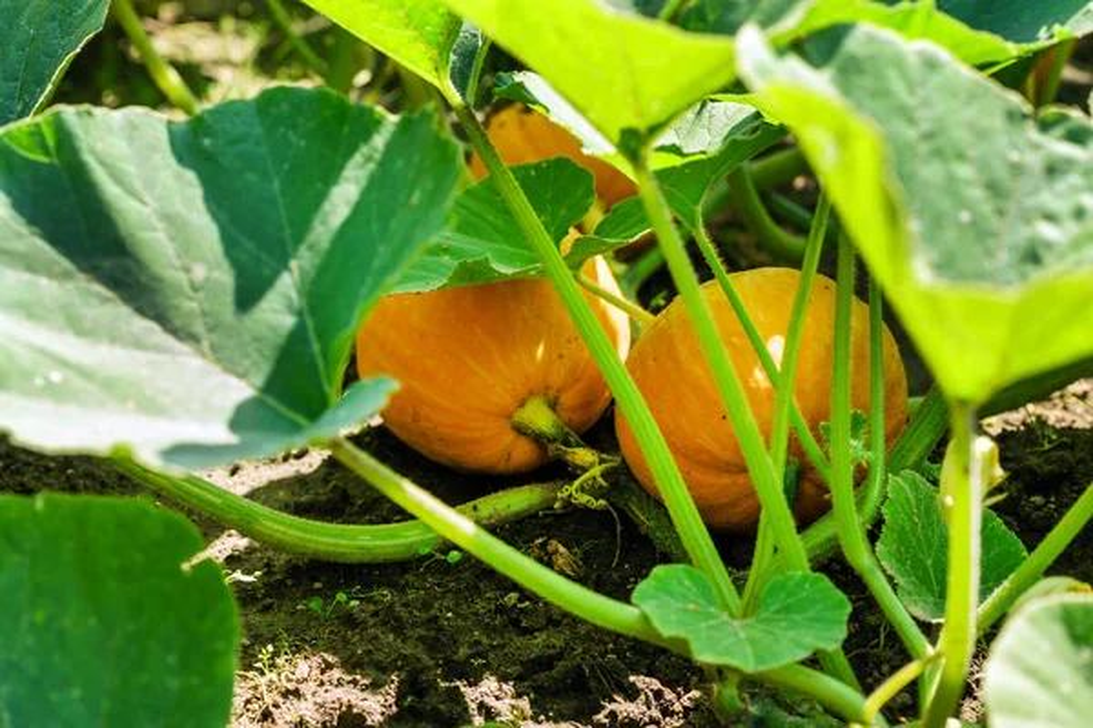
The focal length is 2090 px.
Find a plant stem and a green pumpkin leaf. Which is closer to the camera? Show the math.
Plant stem: pixel (731, 392), depth ≈ 130.6 cm
Green pumpkin leaf: pixel (665, 148), depth ≈ 152.3 cm
Depths: 130.6 < 152.3
Closer to the camera: plant stem
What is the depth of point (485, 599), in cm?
162.6
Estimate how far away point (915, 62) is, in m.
1.198
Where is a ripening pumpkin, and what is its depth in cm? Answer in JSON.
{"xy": [704, 410], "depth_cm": 162.2}
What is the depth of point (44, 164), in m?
1.339
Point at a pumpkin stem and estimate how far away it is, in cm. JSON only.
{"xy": [554, 434], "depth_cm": 174.4}
